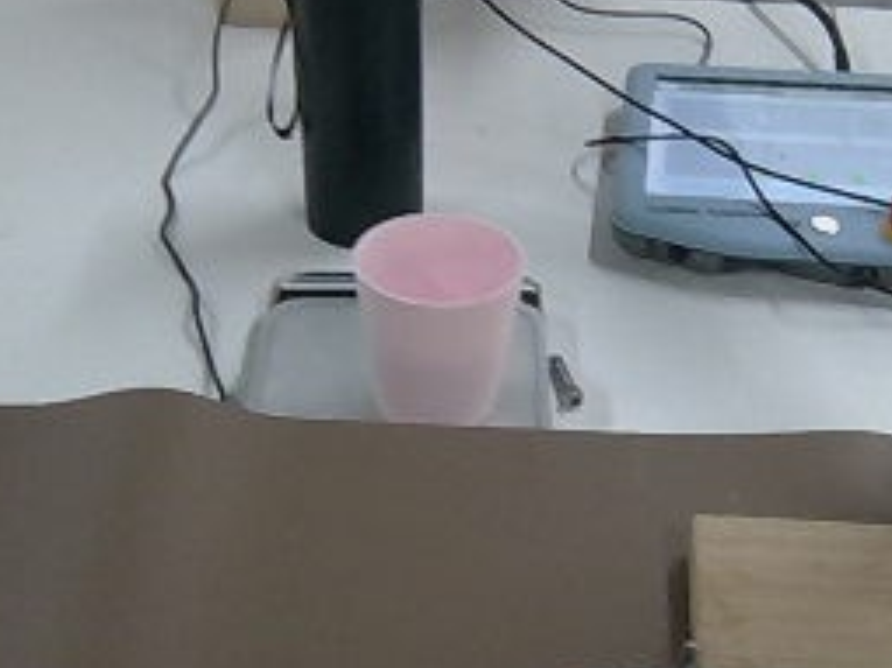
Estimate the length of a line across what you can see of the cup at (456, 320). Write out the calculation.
Physical size ≈ 6.4 cm
Opposite edges: (365, 320), (512, 320)
Apparent size = 512 - 365 = 147 px
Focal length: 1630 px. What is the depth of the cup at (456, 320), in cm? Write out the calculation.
Depth = focal length * physical size / apparent size = 1630 * 6.4 / 147 = 71.0 cm
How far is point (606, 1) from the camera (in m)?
1.26
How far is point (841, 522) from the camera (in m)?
0.60
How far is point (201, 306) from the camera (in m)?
0.90
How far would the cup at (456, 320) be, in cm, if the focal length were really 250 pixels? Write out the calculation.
Depth = focal length * physical size / apparent size = 250 * 6.4 / 147 = 10.9 cm
